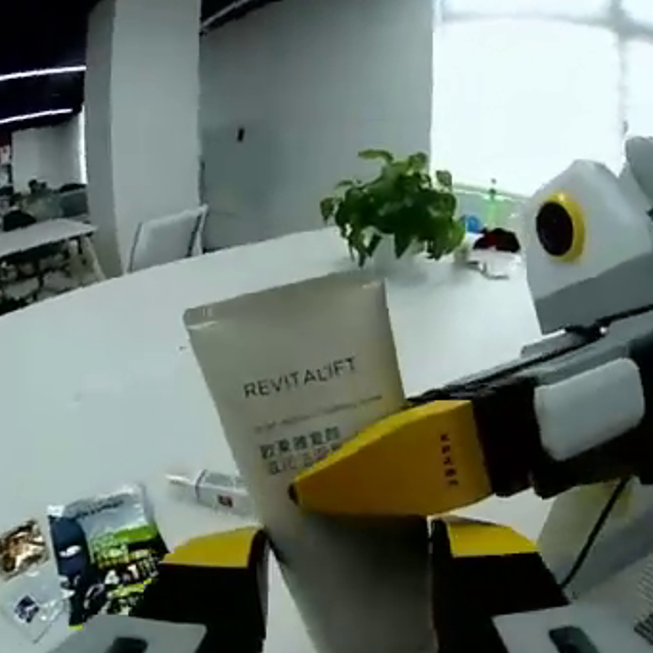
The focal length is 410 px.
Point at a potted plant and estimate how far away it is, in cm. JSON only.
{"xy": [395, 205], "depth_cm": 96.1}
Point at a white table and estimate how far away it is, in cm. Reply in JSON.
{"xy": [41, 397], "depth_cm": 51.7}
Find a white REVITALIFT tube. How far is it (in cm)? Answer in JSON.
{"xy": [318, 449], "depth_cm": 9.7}
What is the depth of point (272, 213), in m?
3.35
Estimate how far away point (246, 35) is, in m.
2.90
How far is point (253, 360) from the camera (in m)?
0.09
